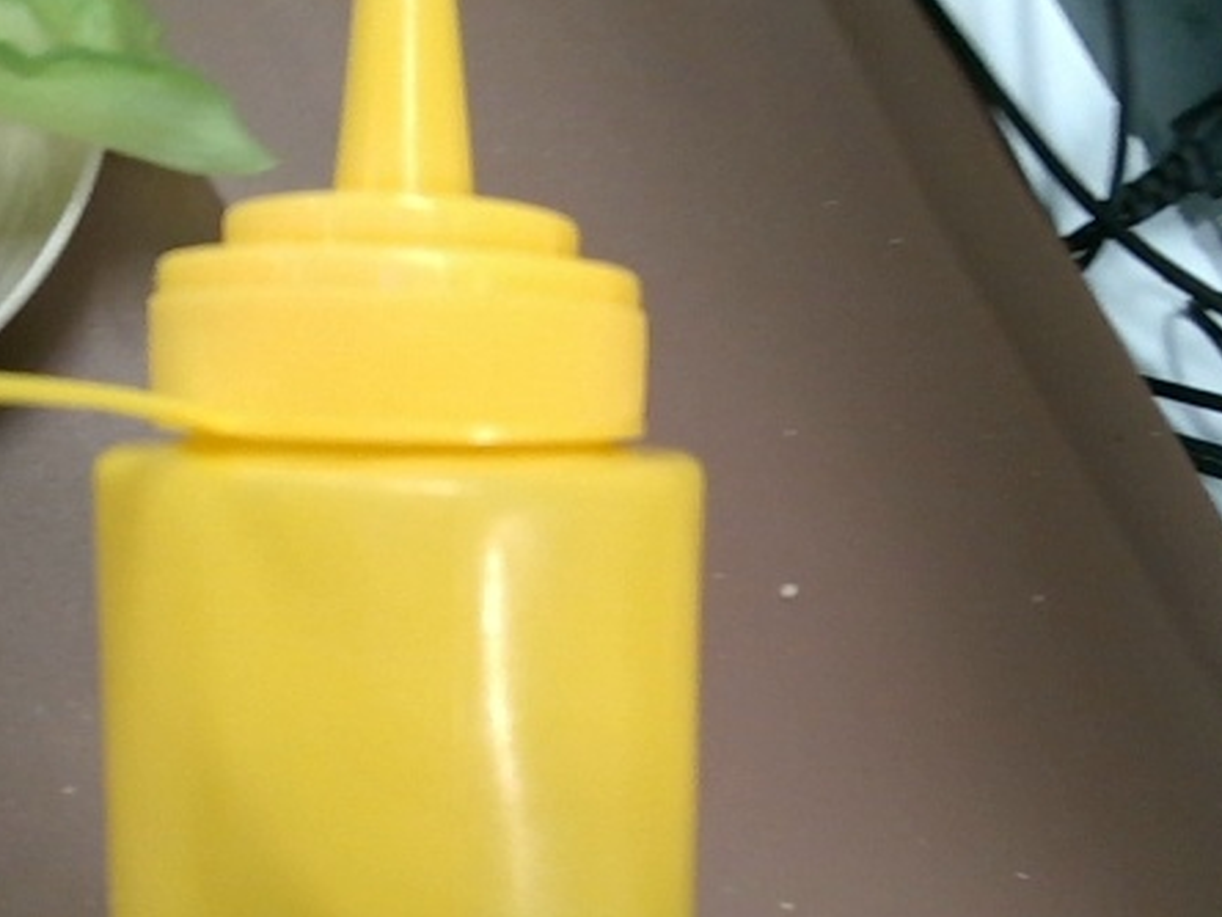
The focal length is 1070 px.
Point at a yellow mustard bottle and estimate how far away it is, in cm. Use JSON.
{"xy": [397, 604], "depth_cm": 7.6}
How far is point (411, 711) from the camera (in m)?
0.077
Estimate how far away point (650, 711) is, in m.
0.085
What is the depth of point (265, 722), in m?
0.078
